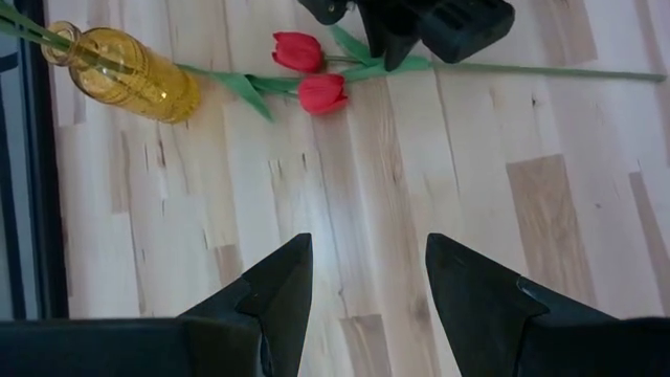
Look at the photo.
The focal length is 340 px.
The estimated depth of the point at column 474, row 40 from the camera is 20.5 cm.
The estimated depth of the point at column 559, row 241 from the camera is 28.3 cm.
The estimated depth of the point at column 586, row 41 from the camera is 28.9 cm.
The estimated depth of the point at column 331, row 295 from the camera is 32.3 cm.
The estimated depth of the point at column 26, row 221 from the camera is 39.0 cm.
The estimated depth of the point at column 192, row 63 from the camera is 37.6 cm.
